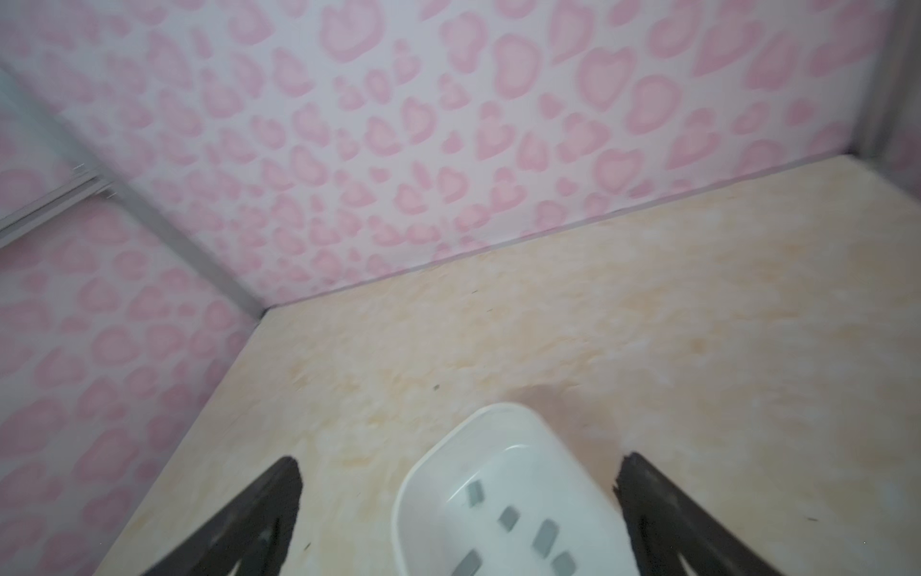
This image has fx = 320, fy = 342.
The fingertips would draw even with the white tray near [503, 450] after a forward move of 17 cm.
The left/right displacement of the white tray relative to the tool tip is 5 cm to the right.
